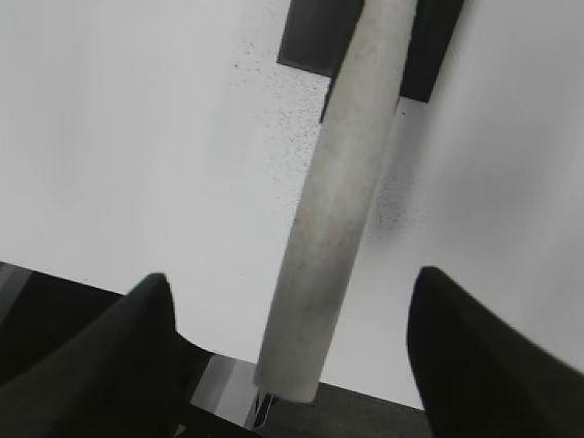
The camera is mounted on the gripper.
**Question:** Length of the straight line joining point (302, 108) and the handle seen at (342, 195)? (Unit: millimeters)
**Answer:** 146 mm.

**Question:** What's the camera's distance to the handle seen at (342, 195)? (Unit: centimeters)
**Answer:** 12.2 cm.

